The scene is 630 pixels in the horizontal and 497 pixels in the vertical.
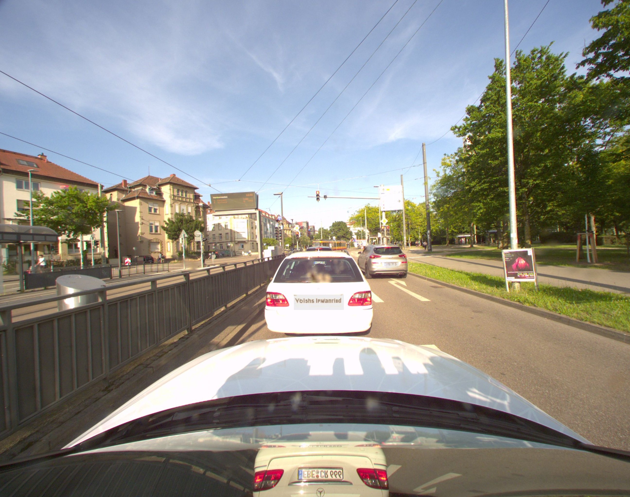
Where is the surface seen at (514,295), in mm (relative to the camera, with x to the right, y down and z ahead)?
(5175, 1263, 6246)

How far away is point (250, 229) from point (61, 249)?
4705 centimetres

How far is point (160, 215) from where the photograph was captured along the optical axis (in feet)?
156

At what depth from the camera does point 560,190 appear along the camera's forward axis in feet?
41.4

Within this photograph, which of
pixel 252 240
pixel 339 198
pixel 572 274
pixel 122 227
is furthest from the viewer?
pixel 252 240

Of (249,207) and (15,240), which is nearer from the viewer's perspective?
(249,207)

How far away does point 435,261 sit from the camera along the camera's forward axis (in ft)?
54.0

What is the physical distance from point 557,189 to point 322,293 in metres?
16.2

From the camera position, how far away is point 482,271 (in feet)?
34.6

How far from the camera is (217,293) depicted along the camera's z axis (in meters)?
4.81

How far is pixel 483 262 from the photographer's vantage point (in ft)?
46.1

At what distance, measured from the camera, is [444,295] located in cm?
712

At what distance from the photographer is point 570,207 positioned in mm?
11014

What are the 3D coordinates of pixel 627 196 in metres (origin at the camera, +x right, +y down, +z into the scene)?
(10.69, -1.75, 8.19)

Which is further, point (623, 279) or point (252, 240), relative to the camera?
point (252, 240)

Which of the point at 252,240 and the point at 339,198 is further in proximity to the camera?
the point at 252,240

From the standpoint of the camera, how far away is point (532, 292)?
20.2 ft

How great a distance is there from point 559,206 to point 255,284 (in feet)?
56.6

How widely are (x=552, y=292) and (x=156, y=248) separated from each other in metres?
55.8

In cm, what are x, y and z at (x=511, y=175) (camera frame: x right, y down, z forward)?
(543, -200, 666)

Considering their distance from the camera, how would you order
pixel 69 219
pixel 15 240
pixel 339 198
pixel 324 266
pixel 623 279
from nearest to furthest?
pixel 324 266, pixel 623 279, pixel 15 240, pixel 339 198, pixel 69 219

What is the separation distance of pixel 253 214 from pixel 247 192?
2.83 ft

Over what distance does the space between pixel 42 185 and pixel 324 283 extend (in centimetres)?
4962
